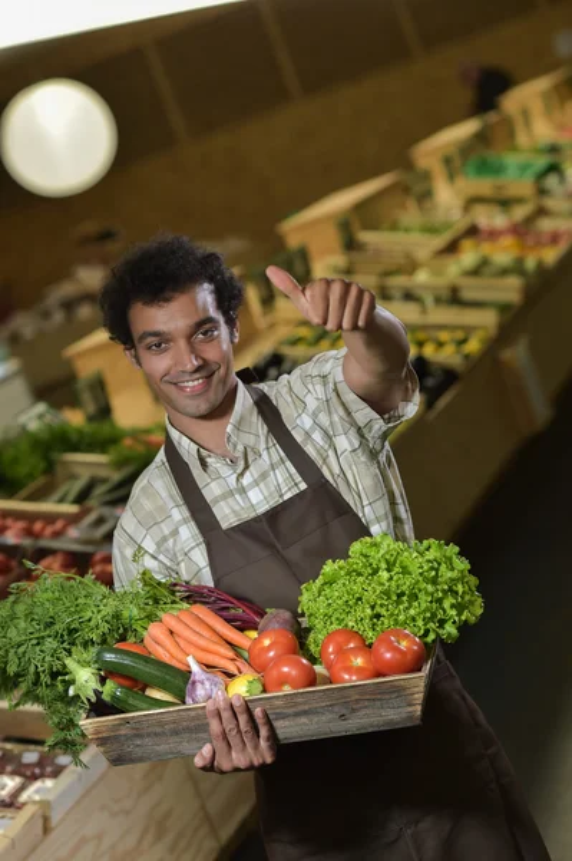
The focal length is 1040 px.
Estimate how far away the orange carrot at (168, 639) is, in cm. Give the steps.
Edges: (150, 624), (186, 658)
Physical size ≈ 10.7 cm
Apparent size = √((186 - 150)² + (658 - 624)²) = 50 px
Distance from the camera = focal length · physical size / apparent size = 1040 · 10.7 / 50 = 222.6 cm
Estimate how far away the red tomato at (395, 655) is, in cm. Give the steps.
Edges: (370, 652), (426, 652)
Physical size ≈ 10.5 cm
Apparent size = 426 - 370 = 56 px
Distance from the camera = focal length · physical size / apparent size = 1040 · 10.5 / 56 = 195.0 cm
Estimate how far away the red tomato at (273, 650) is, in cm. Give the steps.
Edges: (248, 661), (295, 635)
Physical size ≈ 10.8 cm
Apparent size = √((295 - 248)² + (661 - 635)²) = 54 px
Distance from the camera = focal length · physical size / apparent size = 1040 · 10.8 / 54 = 208.0 cm
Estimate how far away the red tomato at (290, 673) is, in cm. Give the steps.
Edges: (263, 674), (316, 674)
Physical size ≈ 10.4 cm
Apparent size = 316 - 263 = 53 px
Distance from the camera = focal length · physical size / apparent size = 1040 · 10.4 / 53 = 204.1 cm
